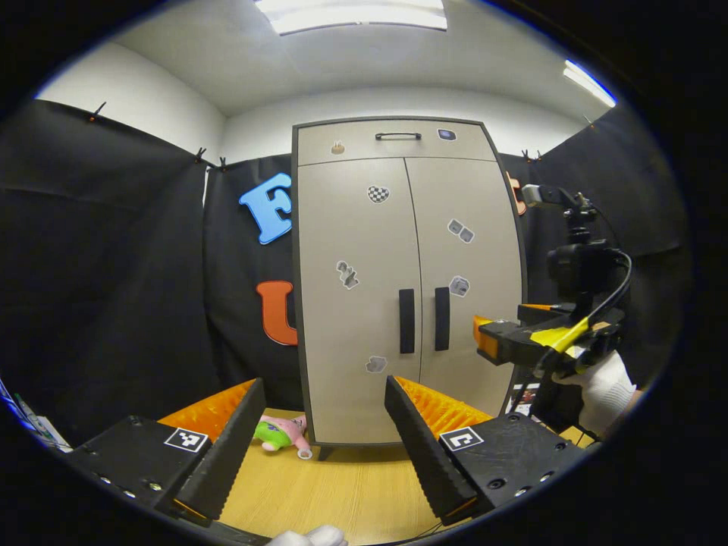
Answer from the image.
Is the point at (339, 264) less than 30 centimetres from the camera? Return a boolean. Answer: False
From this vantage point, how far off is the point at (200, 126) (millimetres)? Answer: 1173 millimetres
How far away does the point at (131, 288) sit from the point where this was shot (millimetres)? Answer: 505 millimetres
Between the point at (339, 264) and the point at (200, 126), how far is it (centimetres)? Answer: 180.4 centimetres
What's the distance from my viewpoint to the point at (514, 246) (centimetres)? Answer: 47.7 centimetres
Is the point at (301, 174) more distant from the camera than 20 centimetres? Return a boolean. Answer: True
